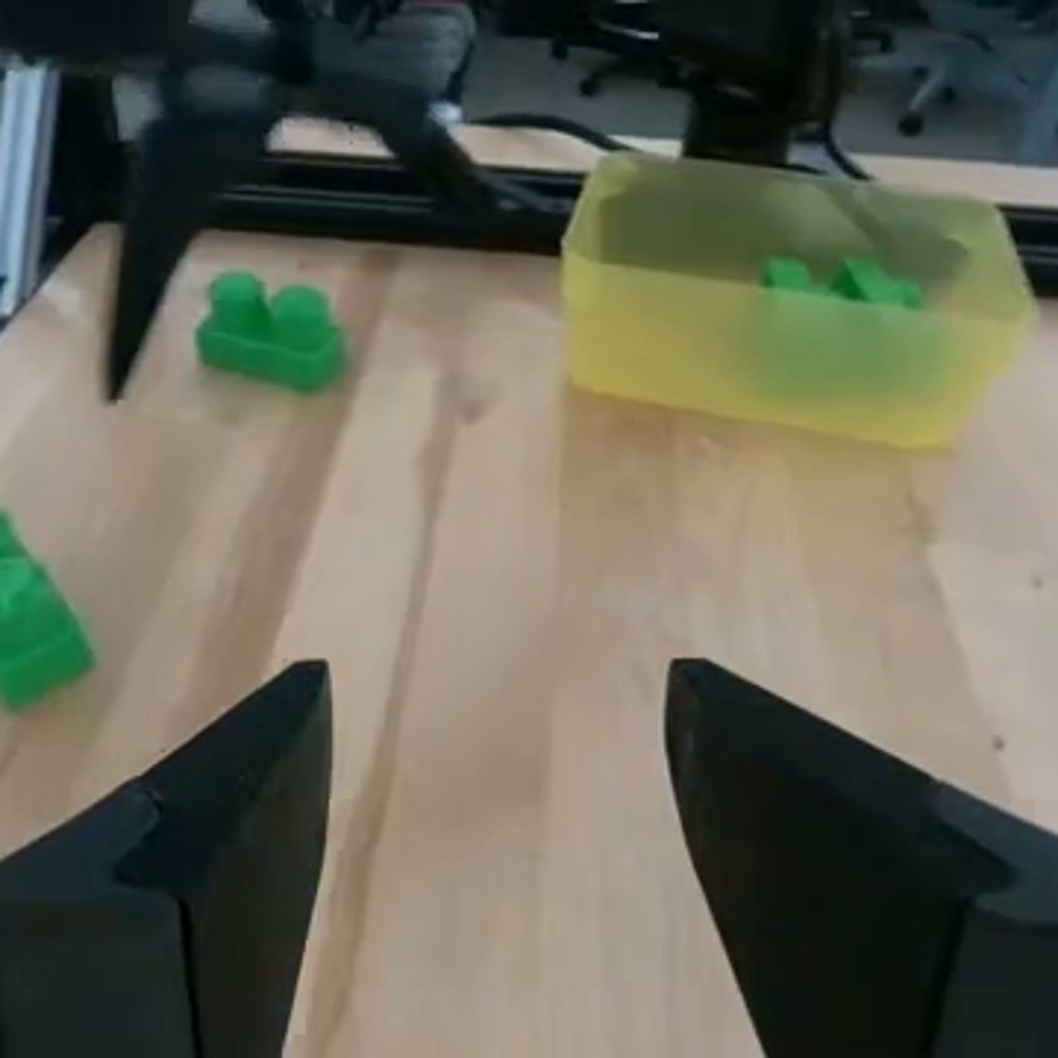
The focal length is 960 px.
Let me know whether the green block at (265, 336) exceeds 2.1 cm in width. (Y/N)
Y
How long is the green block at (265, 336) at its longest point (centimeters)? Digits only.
6
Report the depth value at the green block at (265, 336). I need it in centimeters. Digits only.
43
